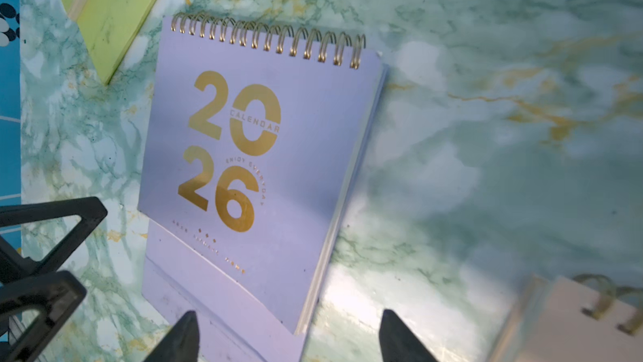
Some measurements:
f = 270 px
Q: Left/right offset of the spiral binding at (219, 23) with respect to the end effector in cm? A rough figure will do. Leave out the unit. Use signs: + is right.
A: -4
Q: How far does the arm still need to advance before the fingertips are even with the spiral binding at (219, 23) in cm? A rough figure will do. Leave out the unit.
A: 13
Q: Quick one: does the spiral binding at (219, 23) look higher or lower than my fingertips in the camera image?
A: higher
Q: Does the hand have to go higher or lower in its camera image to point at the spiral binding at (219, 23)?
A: up
